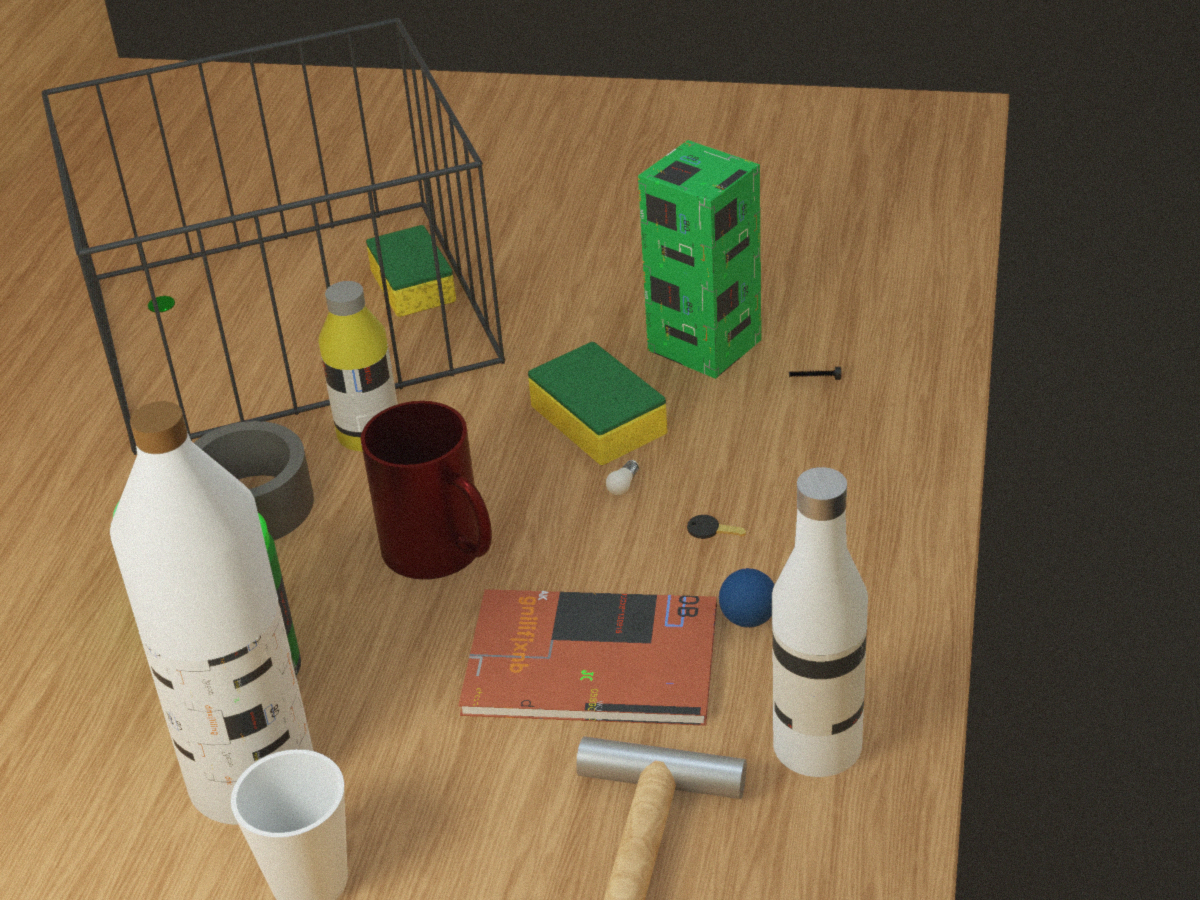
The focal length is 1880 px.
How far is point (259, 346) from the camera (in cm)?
167.5
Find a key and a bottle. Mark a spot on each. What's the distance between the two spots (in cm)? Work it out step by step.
Key: pixel (710, 527), depth ≈ 144.5 cm
Bottle: pixel (354, 362), depth ≈ 149.2 cm
Gap in the image plane ≈ 30.9 cm
Depth gap = 149.2 − 144.5 = 4.7 cm
Straight-line distance = √(gap in the image plane² + depth gap²) = √(30.9² + 4.7²) = 31.3 cm
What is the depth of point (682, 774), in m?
1.231
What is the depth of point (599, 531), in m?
1.454
